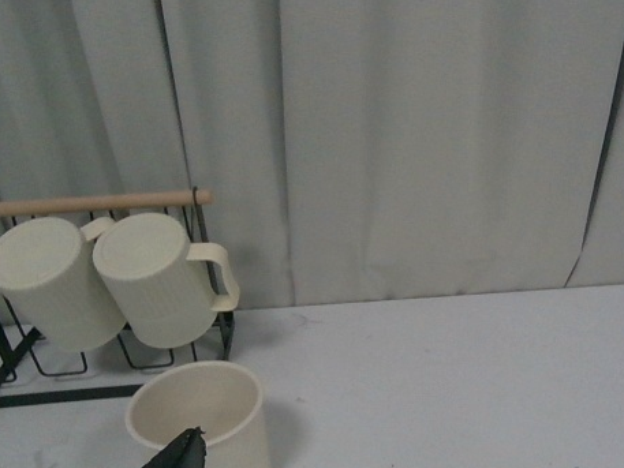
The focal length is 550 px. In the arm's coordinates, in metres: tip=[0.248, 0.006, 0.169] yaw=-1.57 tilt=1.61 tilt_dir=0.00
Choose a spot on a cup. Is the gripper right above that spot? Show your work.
Cup: at (215, 397)
Going straight down, the gripper lands: below the image
Offset right in the image ≈ -0.124 m
Offset up in the image ≈ 0.260 m
Image right, in the arm's axes = (cos(yaw), sin(yaw)) = (cos(-1.57), sin(-1.57)) = (0.001, -1.000)
Image up, in the arm's axes = (-sin(yaw), cos(yaw)) = (1.000, 0.001)
Move = offset right * image right + offset up * image up = -0.124 * (0.001, -1.000) + 0.260 * (1.000, 0.001) = (0.260, 0.124) m
Goal = tip + move = (0.248, 0.006) + (0.260, 0.124) = (0.508, 0.130) m
Distance to move = sqrt(0.260^2 + 0.124^2) = 0.288 m
Lined up (within 0.02 m)? 0.288 >= 0.02, so no
